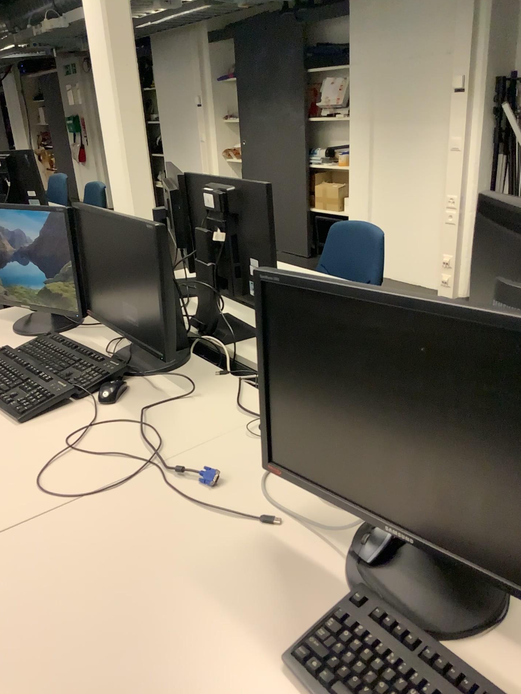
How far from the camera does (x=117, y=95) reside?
132 inches

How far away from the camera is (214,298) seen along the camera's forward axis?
216 centimetres

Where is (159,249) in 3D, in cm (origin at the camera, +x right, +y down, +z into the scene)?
(-26, -25, 147)

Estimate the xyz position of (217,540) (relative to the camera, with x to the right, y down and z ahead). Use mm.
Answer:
(-77, 344, 1038)

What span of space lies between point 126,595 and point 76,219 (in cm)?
126

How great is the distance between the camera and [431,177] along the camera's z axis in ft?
14.0

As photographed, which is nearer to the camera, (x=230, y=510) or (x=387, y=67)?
(x=230, y=510)

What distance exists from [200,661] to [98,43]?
3469 mm

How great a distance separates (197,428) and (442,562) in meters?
0.66

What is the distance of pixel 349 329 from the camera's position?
0.82 meters

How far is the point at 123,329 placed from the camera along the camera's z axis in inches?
66.0

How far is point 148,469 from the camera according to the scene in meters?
1.25

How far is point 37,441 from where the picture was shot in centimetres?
138

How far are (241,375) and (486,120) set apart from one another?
3189 mm

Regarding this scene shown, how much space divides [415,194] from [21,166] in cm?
281

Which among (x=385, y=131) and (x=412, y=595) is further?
(x=385, y=131)

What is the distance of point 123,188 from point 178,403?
224 cm

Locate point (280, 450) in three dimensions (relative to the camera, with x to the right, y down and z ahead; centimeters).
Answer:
(3, 17, 99)

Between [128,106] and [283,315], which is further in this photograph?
[128,106]

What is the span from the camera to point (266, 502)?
44.4 inches

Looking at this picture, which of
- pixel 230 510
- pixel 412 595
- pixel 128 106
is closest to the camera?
pixel 412 595

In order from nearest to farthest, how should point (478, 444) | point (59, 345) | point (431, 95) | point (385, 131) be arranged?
point (478, 444)
point (59, 345)
point (431, 95)
point (385, 131)

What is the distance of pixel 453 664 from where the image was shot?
0.75 m
